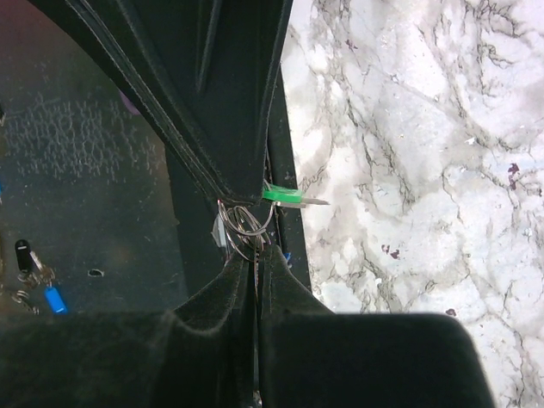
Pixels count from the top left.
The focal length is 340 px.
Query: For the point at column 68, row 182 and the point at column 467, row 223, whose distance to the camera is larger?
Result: point at column 68, row 182
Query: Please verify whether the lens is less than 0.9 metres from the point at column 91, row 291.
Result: yes
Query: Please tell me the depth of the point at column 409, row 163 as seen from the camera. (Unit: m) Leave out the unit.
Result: 0.339
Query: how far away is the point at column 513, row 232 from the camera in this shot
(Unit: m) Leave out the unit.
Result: 0.316
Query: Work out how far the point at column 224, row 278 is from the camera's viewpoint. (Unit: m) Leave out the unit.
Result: 0.100
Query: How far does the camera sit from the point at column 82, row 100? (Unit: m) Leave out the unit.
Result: 0.444
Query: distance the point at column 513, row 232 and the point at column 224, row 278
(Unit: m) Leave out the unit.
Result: 0.327
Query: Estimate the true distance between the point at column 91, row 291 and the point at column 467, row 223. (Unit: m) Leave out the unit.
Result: 0.470
